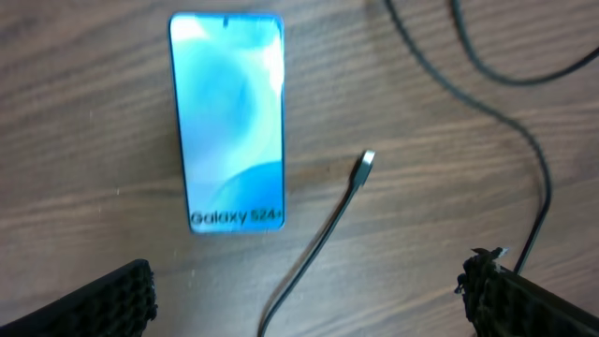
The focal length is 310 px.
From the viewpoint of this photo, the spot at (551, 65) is 9.9 inches away.
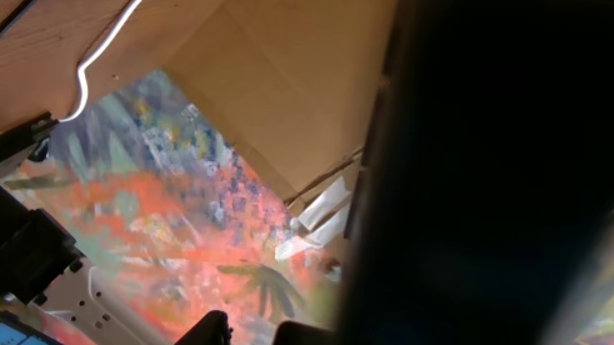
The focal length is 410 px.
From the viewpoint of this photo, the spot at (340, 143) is 38.0 inches away.
